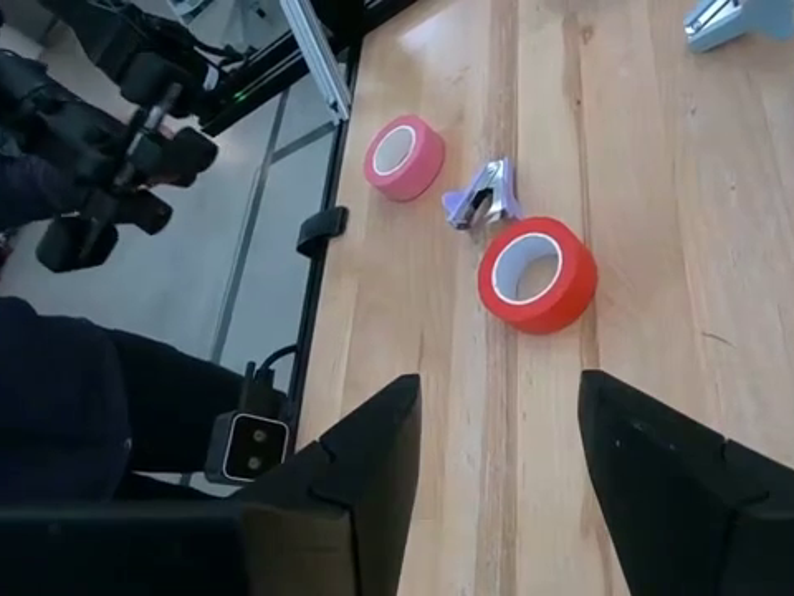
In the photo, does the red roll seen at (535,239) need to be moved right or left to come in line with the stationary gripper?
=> left
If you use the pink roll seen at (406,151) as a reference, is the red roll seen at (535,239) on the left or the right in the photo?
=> right
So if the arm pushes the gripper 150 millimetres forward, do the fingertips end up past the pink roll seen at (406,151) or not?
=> no
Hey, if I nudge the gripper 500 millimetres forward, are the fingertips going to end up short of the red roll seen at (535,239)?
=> no
